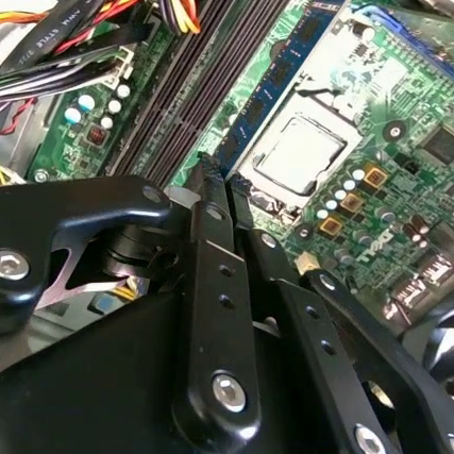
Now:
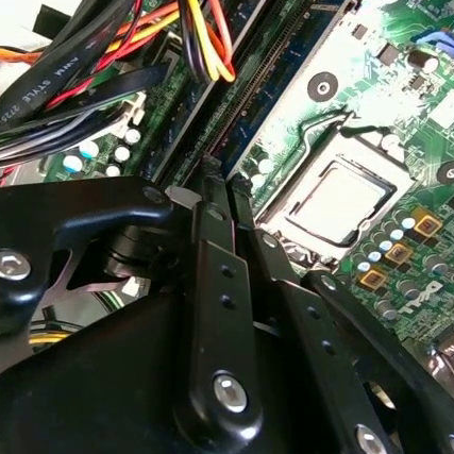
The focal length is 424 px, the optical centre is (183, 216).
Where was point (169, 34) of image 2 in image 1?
[153, 5]
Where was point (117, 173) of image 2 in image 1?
[110, 124]
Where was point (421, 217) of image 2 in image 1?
[369, 169]
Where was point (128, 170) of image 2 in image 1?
[119, 125]
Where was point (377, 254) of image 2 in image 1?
[334, 203]
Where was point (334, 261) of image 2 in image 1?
[297, 209]
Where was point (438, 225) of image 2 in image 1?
[384, 177]
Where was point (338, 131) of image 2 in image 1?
[296, 91]
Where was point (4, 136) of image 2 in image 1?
[22, 74]
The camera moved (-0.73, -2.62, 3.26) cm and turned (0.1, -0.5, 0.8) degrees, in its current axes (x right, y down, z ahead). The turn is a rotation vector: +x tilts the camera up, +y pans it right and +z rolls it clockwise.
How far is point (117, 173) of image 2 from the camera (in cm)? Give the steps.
In image 1: (110, 124)
Lens distortion: small
Corrected for the turn = (110, 124) rotated by (-0.1, 0.5, -0.8) degrees = (113, 126)
Parallax in y = 126 - 173 = -47 px
Pixels from centre = 126 - 216 = -90 px
Depth = (focal length · move down - pixels from centre · move ahead) / parallax = (424 · (-2.62) - (-90) · 3.26) / (-47) = (-1110.88 - (-293.4)) / (-47) = -817.48 / (-47) = 17.4 cm
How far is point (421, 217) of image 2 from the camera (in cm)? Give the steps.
In image 1: (369, 169)
Lens distortion: small
Corrected for the turn = (369, 169) rotated by (-0.1, 0.5, -0.8) degrees = (373, 167)
Parallax in y = 167 - 217 = -50 px
Pixels from centre = 167 - 216 = -49 px
Depth = (focal length · move down - pixels from centre · move ahead) / parallax = (424 · (-2.62) - (-49) · 3.26) / (-50) = (-1110.88 - (-159.74)) / (-50) = -951.14 / (-50) = 19.0 cm
